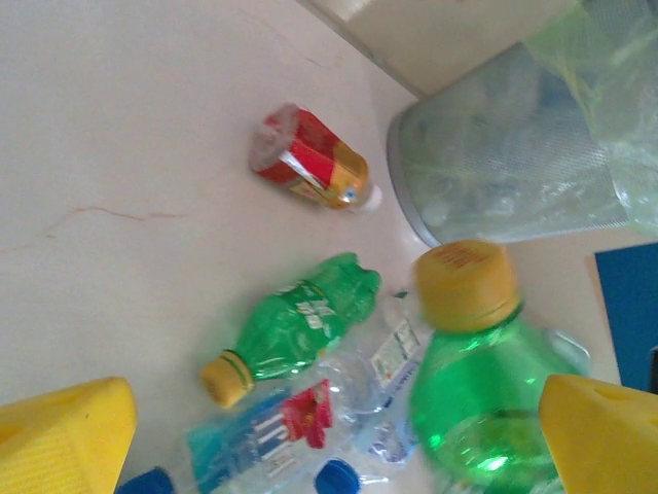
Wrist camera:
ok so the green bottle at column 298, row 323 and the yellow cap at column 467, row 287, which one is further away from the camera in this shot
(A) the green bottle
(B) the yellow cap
(A) the green bottle

